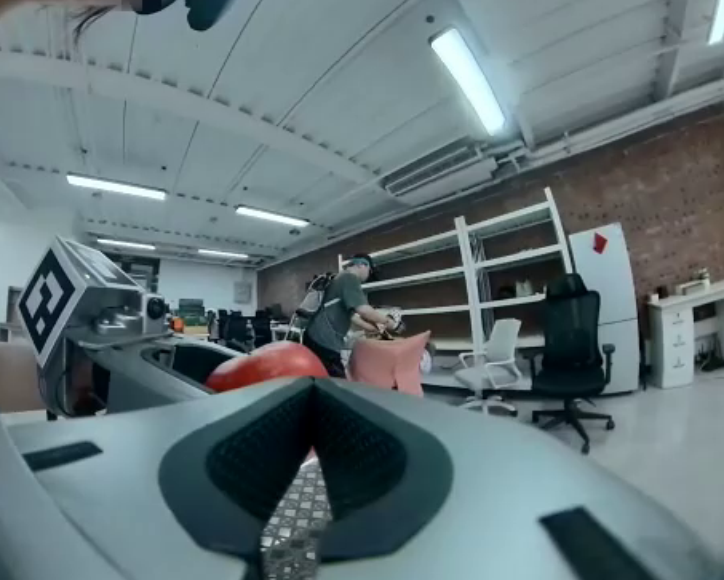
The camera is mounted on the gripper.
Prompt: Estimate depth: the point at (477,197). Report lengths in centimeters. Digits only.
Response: 272

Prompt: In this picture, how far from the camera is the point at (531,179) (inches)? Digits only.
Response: 91

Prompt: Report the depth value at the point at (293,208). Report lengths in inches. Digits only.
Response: 135

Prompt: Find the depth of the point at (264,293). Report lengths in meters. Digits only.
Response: 5.46

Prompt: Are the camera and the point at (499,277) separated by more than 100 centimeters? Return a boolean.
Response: True

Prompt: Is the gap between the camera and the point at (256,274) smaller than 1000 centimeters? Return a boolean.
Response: True

